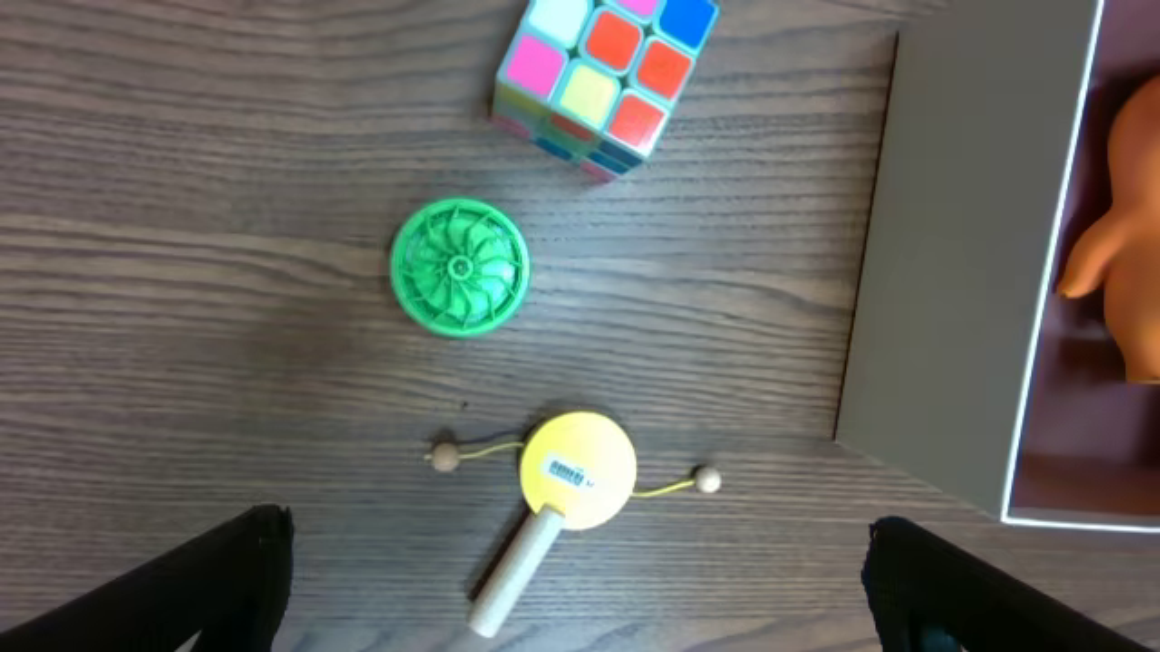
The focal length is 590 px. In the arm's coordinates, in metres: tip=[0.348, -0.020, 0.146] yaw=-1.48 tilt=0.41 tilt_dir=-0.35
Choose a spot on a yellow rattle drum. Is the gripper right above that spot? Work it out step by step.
Yellow rattle drum: at (577, 473)
Spot straight below the gripper: (512, 377)
Error right in the picture: about 0.027 m
Error up in the picture: about -0.040 m
Picture right, in the arm's axes = (cos(yaw), sin(yaw)) = (cos(-1.48), sin(-1.48)) = (0.091, -0.996)
Picture up, in the arm's axes = (-sin(yaw), cos(yaw)) = (0.996, 0.091)
Move = error right * picture right + error up * picture up = 0.027 * (0.091, -0.996) + (-0.040) * (0.996, 0.091) = (-0.037, -0.031) m
Target = tip + move = (0.348, -0.020) + (-0.037, -0.031) = (0.311, -0.051) m
Length of the move = sqrt((-0.037)^2 + (-0.031)^2) = 0.048 m
Lined up (within 0.02 m)? 0.048 >= 0.02, so no
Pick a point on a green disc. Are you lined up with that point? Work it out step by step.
Green disc: at (461, 268)
Spot straight below the gripper: (512, 377)
Error right in the picture: about -0.020 m
Error up in the picture: about 0.045 m
Picture right, in the arm's axes = (cos(yaw), sin(yaw)) = (cos(-1.48), sin(-1.48)) = (0.091, -0.996)
Picture up, in the arm's axes = (-sin(yaw), cos(yaw)) = (0.996, 0.091)
Move = error right * picture right + error up * picture up = -0.020 * (0.091, -0.996) + 0.045 * (0.996, 0.091) = (0.043, 0.024) m
Target = tip + move = (0.348, -0.020) + (0.043, 0.024) = (0.391, 0.004) m
Length of the move = sqrt(0.043^2 + 0.024^2) = 0.049 m
Lined up (within 0.02 m)? 0.049 >= 0.02, so no
